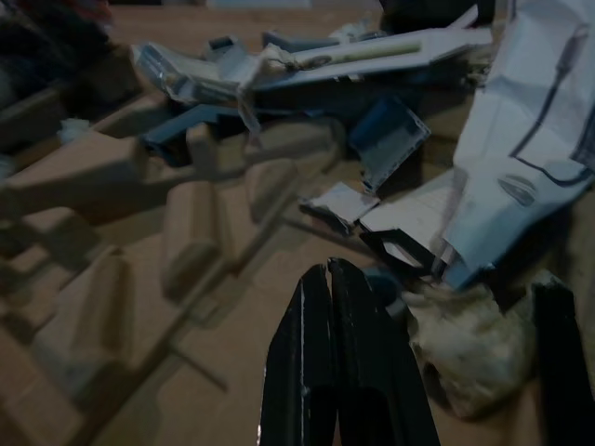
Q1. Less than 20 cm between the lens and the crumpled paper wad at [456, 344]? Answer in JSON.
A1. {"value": true}

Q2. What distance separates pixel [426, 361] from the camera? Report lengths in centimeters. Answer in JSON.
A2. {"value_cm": 13.8}

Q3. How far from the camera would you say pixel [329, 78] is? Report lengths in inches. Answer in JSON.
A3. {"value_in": 10.6}

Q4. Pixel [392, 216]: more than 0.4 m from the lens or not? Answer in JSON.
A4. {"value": false}

